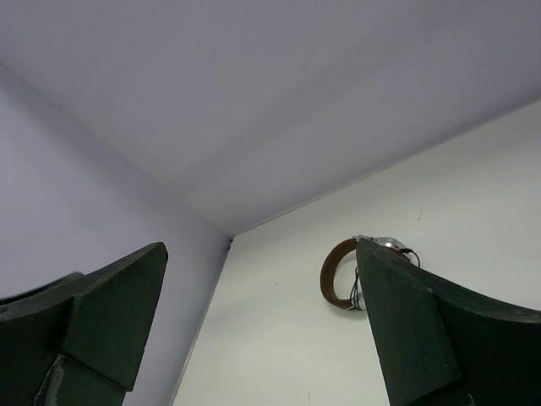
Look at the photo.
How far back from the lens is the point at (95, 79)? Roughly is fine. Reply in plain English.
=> The point at (95, 79) is at a depth of 33 in.
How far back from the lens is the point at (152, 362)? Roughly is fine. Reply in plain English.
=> The point at (152, 362) is at a depth of 35 in.
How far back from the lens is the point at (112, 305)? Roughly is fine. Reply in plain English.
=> The point at (112, 305) is at a depth of 4 in.
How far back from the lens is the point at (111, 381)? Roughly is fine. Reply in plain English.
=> The point at (111, 381) is at a depth of 4 in.
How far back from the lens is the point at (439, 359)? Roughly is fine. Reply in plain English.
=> The point at (439, 359) is at a depth of 3 in.
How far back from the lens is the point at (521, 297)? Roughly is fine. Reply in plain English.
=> The point at (521, 297) is at a depth of 17 in.
